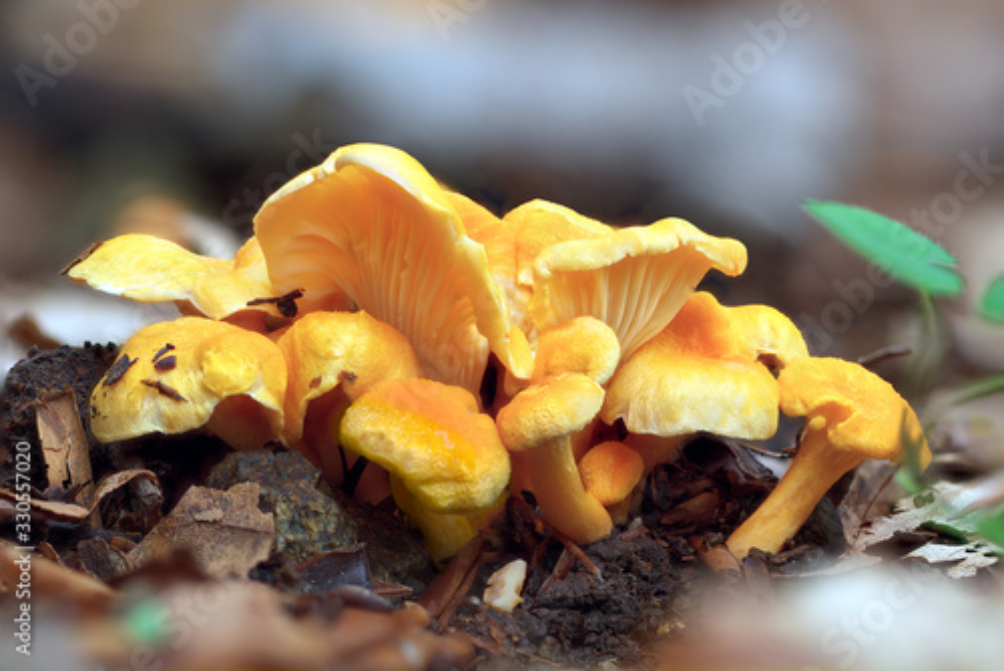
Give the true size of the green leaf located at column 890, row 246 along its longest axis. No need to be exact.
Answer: about 2 cm
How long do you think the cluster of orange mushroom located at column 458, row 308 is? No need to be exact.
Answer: about 14 cm
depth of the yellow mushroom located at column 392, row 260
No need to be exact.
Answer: about 18 cm
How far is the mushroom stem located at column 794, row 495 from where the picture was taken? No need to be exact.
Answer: about 19 cm
